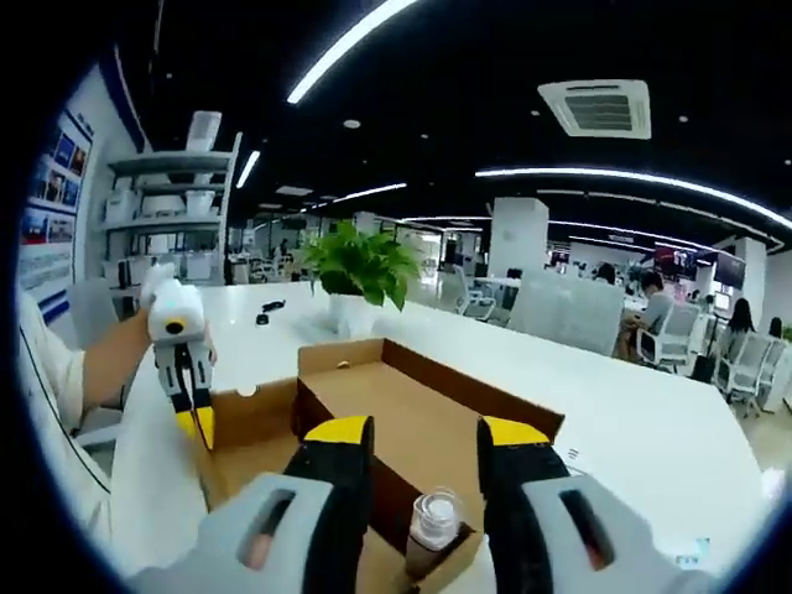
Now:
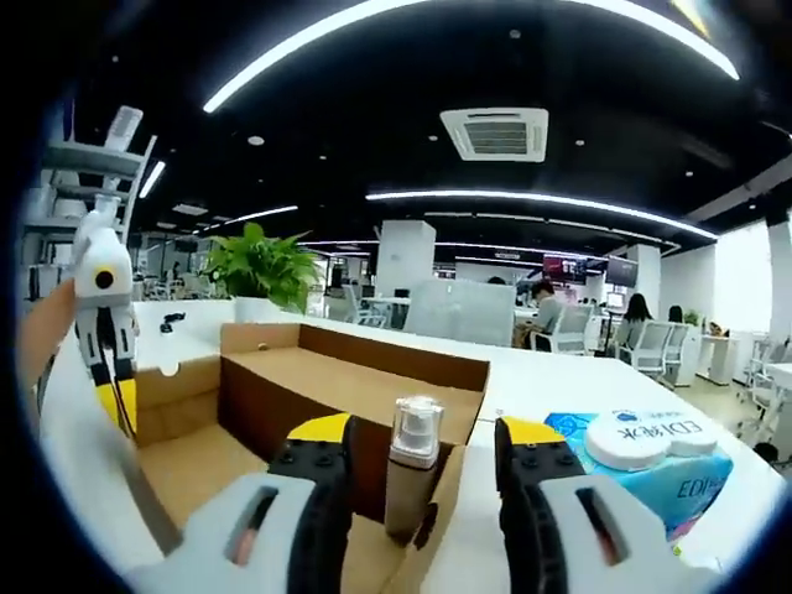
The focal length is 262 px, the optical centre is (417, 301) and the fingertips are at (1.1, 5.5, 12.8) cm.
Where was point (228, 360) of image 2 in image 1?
[303, 383]
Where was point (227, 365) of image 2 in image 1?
[302, 387]
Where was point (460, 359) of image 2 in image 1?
[530, 404]
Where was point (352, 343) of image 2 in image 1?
[429, 367]
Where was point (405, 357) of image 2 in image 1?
[476, 390]
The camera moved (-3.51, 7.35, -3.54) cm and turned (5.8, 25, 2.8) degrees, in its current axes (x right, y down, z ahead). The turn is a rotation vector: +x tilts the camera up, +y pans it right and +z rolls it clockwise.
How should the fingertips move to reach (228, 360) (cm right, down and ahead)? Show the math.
Same point in image 1: (303, 383)
Lens distortion: too large to triangulate
Estimated depth ≈ 23.9 cm
Right of the camera ≈ -22.0 cm
Down from the camera ≈ 6.8 cm
Offset = (right, down, depth) - fingertips = (-22.0, 6.8, 23.9) - (1.1, 5.5, 12.8) = (-23.1, 1.3, 11.1) cm
Between the fingers? no
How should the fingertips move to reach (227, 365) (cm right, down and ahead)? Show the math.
Same point in image 1: (302, 387)
Lens distortion: too large to triangulate
Estimated depth ≈ 23.9 cm
Right of the camera ≈ -22.3 cm
Down from the camera ≈ 7.5 cm
Offset = (right, down, depth) - fingertips = (-22.3, 7.5, 23.9) - (1.1, 5.5, 12.8) = (-23.4, 2.0, 11.1) cm
Between the fingers? no
